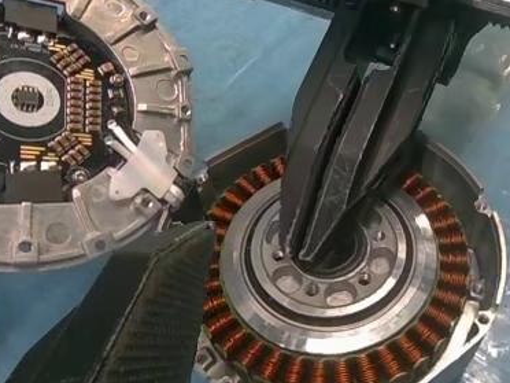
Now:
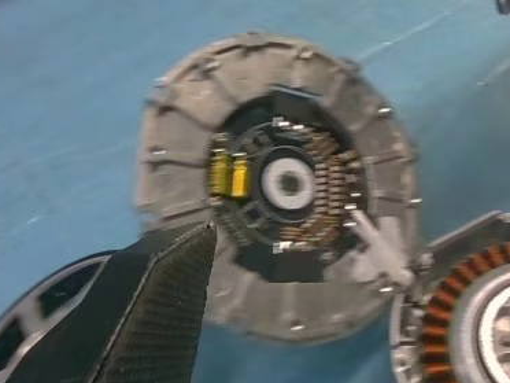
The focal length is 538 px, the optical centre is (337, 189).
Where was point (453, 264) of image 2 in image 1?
[236, 176]
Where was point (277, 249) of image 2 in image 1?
[15, 169]
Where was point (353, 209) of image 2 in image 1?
[113, 125]
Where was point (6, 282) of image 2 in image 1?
out of view
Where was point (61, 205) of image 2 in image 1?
out of view
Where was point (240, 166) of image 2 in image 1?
out of view
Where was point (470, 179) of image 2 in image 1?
[284, 100]
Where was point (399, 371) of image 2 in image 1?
hidden
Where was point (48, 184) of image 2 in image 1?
out of view
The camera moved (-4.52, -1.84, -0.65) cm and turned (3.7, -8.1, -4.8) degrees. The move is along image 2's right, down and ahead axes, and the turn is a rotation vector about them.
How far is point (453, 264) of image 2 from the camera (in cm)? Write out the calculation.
In image 1: (236, 176)
Lens distortion: small
With the camera's turn undone = (236, 176) rotated by (-3.7, 8.1, 4.8) degrees = (313, 206)
Shift in x = 313 - 453 = -140 px
Pixels from centre = 313 - 337 = -24 px
Depth = (focal length · move right - pixels from centre · move ahead) / shift = (538 · (-4.52) - (-24) · (-0.65)) / (-140) = (-2431.76 - 15.6) / (-140) = -2447.36 / (-140) = 17.5 cm
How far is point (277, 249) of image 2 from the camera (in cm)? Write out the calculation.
In image 1: (15, 169)
Lens distortion: too large to triangulate
Depth ≈ 14.8 cm
